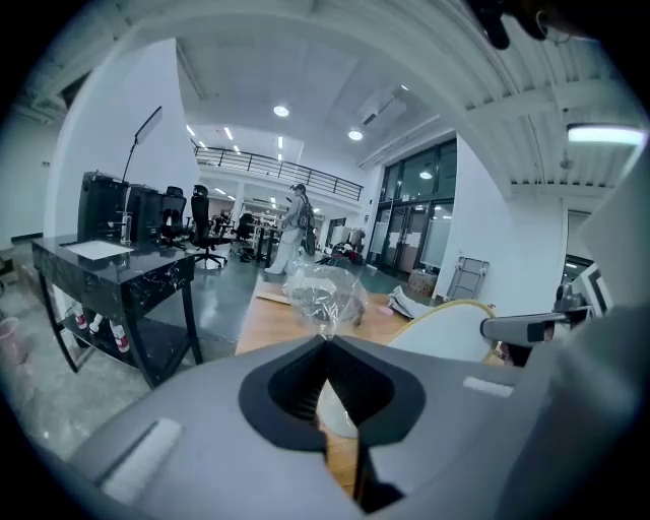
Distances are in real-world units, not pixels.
The distance separating the spot at pixel x=340, y=262 and the spot at pixel x=349, y=171 is roughly four hundred ninety-six centimetres.
The distance separating the spot at pixel x=361, y=257 and the spot at pixel x=247, y=279 is roughly four hundred sixty-seven centimetres.
The distance separating the spot at pixel x=406, y=249 and the spot at pixel x=378, y=319 is roughly four hundred thirty-five centimetres.
Comparing how far the spot at pixel x=190, y=264 and the spot at pixel x=349, y=171 are from the camera, the nearer is the spot at pixel x=190, y=264.
Relative to the camera, the spot at pixel x=378, y=319 sits at a depth of sixty-five centimetres.
Seen from the camera, the spot at pixel x=340, y=262 lies at a depth of three hundred sixty-seven centimetres.
The spot at pixel x=247, y=279 lies at roughly one hundred ninety-six centimetres from the camera.
